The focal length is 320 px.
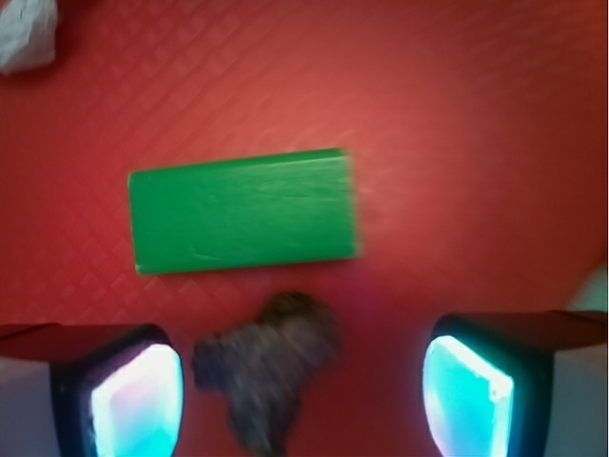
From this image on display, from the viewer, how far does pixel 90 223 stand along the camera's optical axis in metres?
0.106

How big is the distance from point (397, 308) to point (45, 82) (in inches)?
5.88

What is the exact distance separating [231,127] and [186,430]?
10.3 centimetres

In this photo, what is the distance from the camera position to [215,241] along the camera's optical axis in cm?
8.6

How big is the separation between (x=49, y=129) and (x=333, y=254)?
11.1cm

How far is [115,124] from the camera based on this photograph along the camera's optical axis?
0.347 ft

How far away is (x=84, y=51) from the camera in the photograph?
107mm

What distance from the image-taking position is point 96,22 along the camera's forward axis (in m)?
0.107

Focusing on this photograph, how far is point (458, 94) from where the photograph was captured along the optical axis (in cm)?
9.7

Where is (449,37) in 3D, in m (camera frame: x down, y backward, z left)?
(-0.064, -0.097, -0.052)

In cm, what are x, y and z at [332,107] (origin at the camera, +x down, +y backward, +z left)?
(-4.0, -10.0, -1.4)

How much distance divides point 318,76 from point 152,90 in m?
0.056

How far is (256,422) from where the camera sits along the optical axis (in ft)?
0.220

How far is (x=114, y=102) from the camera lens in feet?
0.348

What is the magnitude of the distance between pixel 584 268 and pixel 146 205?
0.137 meters

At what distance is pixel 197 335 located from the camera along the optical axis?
102 millimetres

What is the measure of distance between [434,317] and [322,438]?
0.053 m

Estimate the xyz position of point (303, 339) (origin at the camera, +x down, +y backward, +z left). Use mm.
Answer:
(24, -72, -3)
